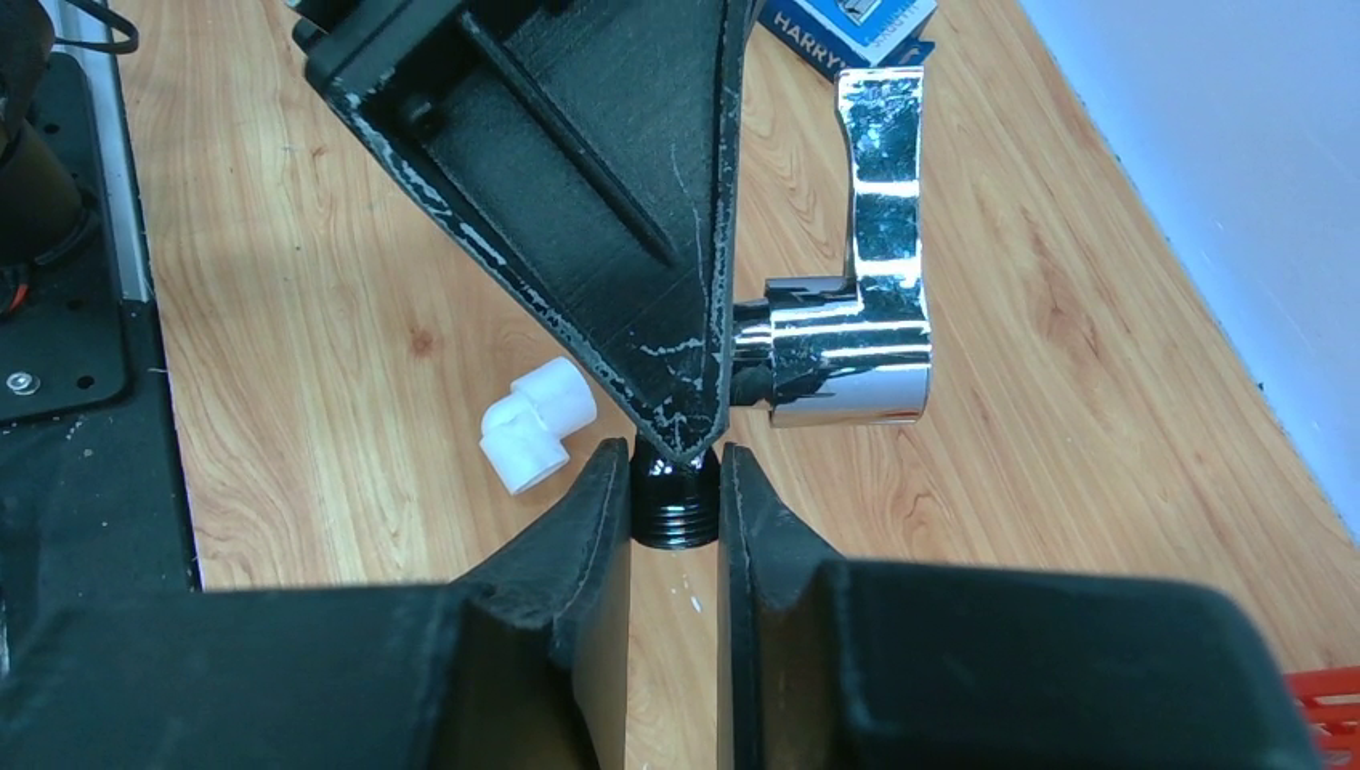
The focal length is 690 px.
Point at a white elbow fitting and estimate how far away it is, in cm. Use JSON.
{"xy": [546, 409], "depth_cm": 33.3}
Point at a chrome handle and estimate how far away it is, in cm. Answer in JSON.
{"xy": [833, 336], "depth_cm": 12.3}
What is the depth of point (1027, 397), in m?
0.464
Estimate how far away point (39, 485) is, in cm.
29.0
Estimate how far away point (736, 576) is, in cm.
8.1
